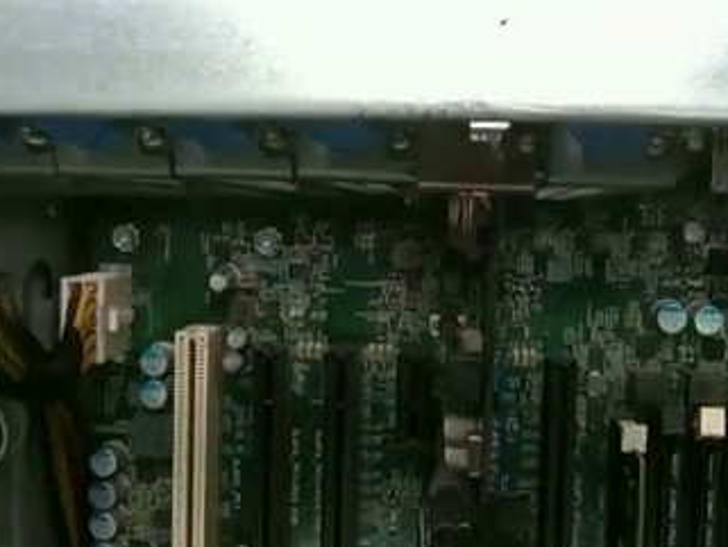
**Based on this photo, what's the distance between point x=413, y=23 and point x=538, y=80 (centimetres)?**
~1.6 cm

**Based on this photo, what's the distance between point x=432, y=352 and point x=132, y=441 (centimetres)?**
~8.9 cm

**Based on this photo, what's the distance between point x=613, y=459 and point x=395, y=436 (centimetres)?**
~6.1 cm

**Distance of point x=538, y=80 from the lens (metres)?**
Roughly 0.100 m.

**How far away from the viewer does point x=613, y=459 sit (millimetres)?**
I'd estimate 244 mm.

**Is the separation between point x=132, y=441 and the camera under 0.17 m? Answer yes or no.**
no

